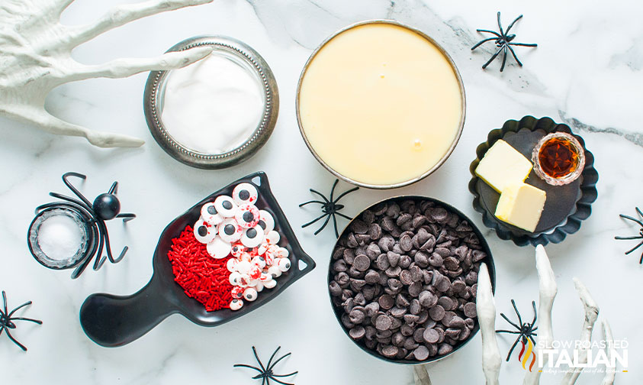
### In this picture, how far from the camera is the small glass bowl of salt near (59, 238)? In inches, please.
19.7 in or so.

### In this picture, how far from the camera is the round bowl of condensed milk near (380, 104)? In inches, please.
20.2 in or so.

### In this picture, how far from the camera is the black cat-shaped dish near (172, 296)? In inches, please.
21.3 in or so.

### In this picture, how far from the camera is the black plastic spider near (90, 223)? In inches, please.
20.2 in or so.

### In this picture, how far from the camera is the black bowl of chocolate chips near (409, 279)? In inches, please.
20.6 in or so.

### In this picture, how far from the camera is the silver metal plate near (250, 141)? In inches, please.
21.4 in or so.

